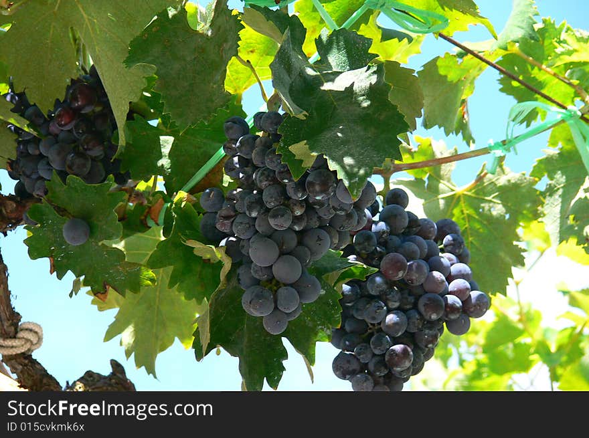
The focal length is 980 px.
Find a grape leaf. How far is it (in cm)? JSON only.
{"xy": [256, 337], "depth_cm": 68.9}
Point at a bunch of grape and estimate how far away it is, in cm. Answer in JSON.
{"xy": [278, 219], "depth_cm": 63.7}
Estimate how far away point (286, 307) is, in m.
0.645
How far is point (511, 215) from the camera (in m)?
0.970
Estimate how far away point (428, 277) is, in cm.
76.0
